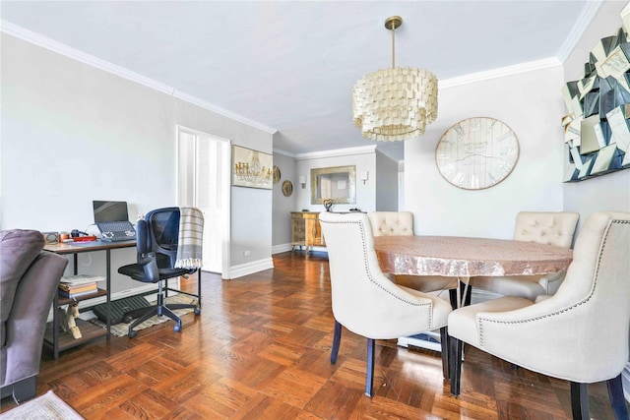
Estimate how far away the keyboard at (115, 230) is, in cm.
239.8
